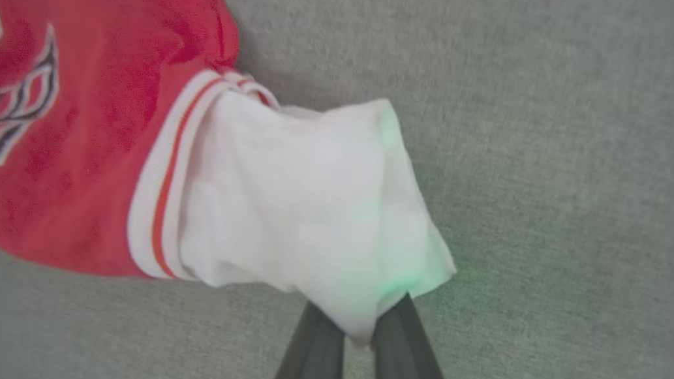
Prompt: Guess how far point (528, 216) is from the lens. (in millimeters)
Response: ~116 millimeters

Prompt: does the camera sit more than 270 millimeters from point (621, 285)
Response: No

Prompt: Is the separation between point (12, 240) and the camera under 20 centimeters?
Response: Yes

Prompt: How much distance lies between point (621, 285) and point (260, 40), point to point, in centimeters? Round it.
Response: ~17 centimeters

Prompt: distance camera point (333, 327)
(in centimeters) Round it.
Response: ~7 centimeters

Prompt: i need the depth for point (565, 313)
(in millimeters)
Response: ~117 millimeters

